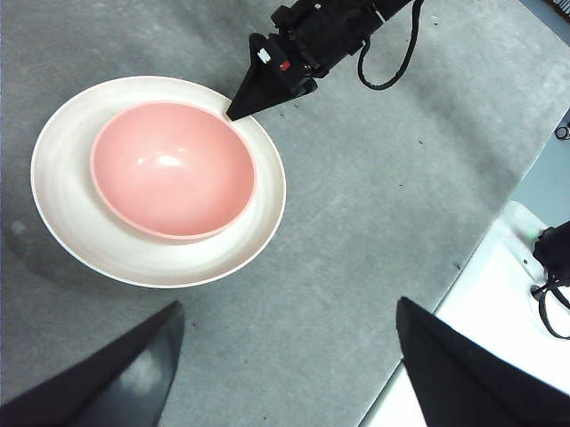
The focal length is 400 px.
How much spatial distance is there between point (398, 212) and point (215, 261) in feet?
0.722

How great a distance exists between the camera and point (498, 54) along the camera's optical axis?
2.226ft

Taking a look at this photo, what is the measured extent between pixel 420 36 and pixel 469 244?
346 millimetres

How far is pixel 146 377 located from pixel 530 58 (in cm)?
82.8

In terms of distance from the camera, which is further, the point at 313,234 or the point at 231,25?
the point at 231,25

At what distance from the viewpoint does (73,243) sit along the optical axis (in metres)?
0.277

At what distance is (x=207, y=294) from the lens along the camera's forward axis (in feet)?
1.085

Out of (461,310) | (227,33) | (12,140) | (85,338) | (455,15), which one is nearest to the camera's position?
(85,338)

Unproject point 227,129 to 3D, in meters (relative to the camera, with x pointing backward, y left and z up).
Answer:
(-0.362, 0.057, 0.076)

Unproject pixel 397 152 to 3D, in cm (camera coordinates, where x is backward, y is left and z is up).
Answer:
(-48.4, -12.7, 7.4)

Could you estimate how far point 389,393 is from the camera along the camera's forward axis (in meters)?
0.345

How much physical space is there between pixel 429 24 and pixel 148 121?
19.94 inches

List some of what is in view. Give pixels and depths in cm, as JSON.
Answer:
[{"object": "plate", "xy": [257, 214], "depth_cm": 35.2}, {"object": "bowl", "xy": [168, 169], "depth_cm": 36.3}]

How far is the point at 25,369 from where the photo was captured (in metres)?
0.264

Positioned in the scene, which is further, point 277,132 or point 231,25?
point 231,25

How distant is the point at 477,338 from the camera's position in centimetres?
40.2

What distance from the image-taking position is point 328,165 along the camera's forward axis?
0.436 m

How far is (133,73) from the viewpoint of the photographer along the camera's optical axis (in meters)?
0.401
